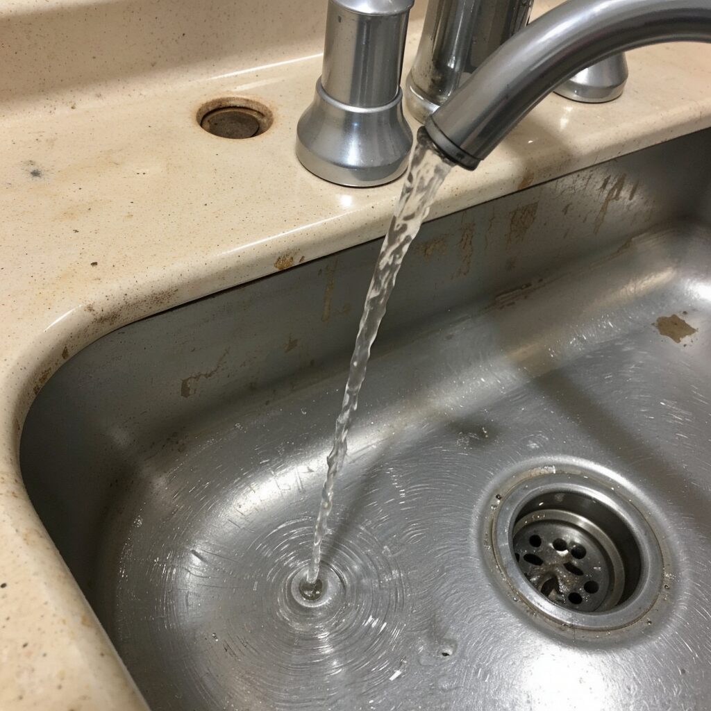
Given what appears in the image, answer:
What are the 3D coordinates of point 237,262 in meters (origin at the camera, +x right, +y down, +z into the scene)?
(-0.07, -0.06, 0.41)

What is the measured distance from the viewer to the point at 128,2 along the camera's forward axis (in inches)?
18.0

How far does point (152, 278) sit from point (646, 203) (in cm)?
49

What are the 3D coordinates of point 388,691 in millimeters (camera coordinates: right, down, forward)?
(22, 221, 444)

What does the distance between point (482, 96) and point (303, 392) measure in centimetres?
31

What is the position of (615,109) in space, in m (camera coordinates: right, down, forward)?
(0.21, -0.20, 0.56)

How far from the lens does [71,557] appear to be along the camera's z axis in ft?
1.33

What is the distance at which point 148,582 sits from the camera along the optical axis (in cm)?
45

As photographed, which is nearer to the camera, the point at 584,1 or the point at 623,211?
the point at 584,1

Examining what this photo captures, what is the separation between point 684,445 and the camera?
597 millimetres

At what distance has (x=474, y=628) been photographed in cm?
48

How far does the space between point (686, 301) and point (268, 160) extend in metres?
0.47

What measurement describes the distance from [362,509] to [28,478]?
0.25 metres

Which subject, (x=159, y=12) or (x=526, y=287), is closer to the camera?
(x=159, y=12)

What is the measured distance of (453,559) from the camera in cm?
51

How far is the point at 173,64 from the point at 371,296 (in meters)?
0.25

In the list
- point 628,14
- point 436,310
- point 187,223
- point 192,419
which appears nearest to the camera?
point 628,14

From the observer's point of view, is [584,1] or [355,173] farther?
[355,173]

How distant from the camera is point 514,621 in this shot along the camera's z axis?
486 mm

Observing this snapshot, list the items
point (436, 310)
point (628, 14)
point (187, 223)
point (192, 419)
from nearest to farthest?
1. point (628, 14)
2. point (187, 223)
3. point (192, 419)
4. point (436, 310)

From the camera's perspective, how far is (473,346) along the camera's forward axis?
2.04 feet

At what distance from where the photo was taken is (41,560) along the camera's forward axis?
26cm

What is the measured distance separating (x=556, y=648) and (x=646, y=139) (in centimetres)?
40
